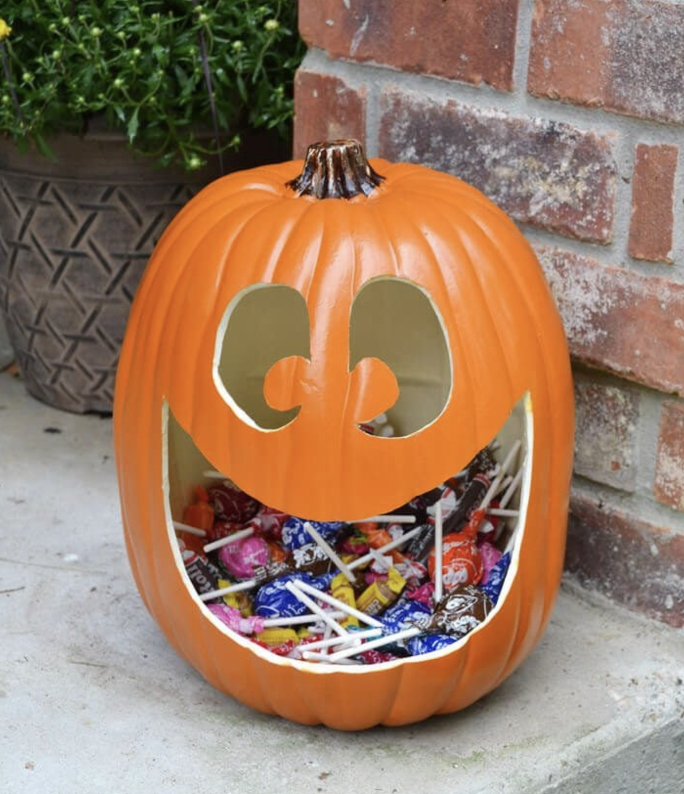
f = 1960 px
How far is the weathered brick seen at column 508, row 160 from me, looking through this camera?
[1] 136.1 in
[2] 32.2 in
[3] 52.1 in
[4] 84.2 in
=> [3]
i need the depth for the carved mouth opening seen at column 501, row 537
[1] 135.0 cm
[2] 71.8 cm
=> [1]
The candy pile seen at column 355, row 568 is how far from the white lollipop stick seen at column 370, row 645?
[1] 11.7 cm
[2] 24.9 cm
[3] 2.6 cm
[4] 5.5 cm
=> [1]
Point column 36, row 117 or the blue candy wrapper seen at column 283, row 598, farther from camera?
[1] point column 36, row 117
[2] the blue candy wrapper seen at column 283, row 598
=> [1]
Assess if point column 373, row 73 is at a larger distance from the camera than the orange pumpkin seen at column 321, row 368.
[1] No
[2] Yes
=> [2]
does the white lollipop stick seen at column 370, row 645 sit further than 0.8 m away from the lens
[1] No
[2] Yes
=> [2]
